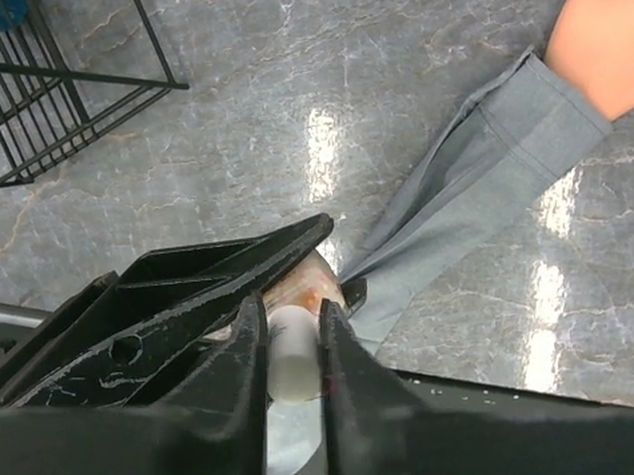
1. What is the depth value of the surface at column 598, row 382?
38.8 cm.
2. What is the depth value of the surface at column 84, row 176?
47.8 cm.
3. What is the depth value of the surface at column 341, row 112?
39.8 cm.
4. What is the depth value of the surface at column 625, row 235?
36.1 cm.
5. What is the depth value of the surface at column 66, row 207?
49.2 cm.
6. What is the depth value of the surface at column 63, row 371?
13.8 cm.
